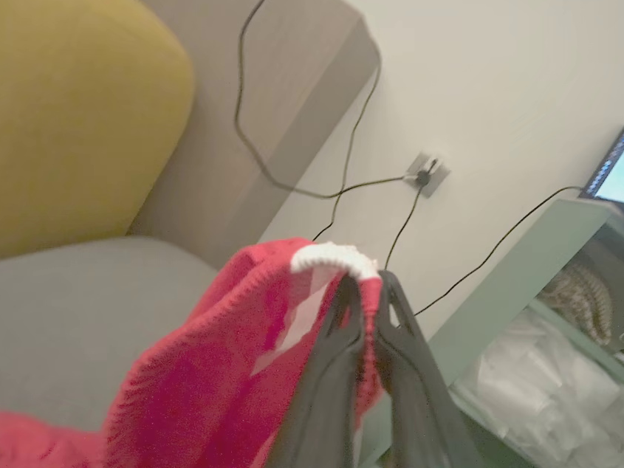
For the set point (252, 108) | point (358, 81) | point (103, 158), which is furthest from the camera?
point (358, 81)

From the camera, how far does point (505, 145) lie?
2.679 feet

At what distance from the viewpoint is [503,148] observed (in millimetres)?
819

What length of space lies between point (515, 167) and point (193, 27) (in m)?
0.76

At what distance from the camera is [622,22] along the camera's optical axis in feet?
2.40

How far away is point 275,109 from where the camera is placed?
70.4 cm

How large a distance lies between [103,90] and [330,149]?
1.570 feet

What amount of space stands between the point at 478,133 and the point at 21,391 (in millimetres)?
902

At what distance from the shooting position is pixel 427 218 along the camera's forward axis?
0.87m

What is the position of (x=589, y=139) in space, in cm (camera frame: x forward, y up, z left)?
(77.4, 23.1, -66.0)

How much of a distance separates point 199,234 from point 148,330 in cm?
31.2

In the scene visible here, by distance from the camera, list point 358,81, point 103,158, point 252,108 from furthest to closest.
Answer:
point 358,81
point 252,108
point 103,158

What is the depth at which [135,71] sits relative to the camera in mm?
578

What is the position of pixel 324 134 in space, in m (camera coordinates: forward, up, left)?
(0.868, 0.234, -0.032)

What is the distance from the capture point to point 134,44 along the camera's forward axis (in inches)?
22.51

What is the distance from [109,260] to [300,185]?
0.45 metres

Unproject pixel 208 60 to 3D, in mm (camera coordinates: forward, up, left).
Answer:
(730, 329, 193)

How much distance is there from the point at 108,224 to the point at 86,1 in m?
0.37

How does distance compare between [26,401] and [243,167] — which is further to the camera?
[243,167]

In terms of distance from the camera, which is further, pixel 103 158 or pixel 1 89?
pixel 103 158

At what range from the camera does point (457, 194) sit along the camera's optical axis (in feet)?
2.79

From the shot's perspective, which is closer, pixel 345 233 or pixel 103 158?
pixel 103 158

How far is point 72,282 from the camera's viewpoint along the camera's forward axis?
0.51 m
